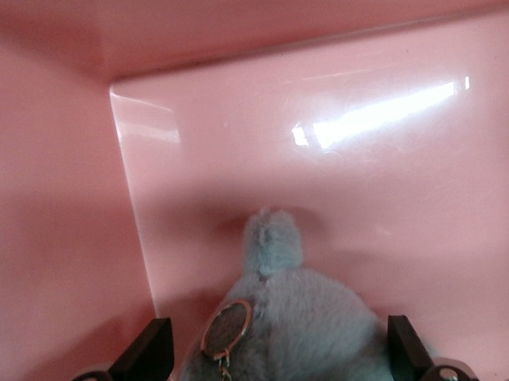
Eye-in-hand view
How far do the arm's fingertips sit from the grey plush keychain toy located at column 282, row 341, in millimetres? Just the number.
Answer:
25
